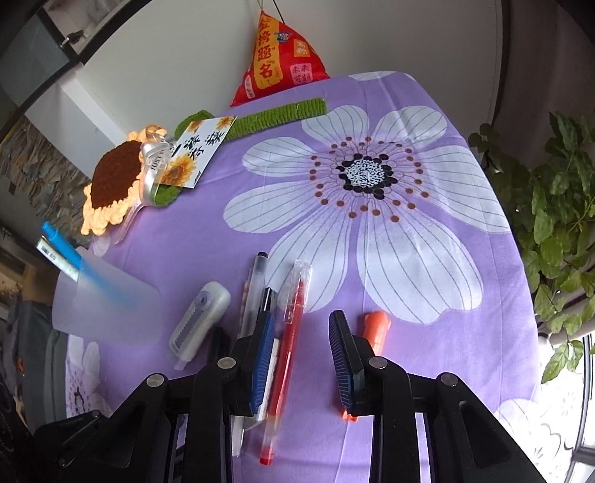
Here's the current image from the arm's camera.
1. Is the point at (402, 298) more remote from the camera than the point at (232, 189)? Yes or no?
no
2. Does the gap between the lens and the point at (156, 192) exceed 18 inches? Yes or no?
no
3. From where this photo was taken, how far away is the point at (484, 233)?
5.4 inches
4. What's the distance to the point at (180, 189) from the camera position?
10.1 inches
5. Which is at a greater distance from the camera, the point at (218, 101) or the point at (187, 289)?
the point at (218, 101)
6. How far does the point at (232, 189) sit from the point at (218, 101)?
17.0 inches
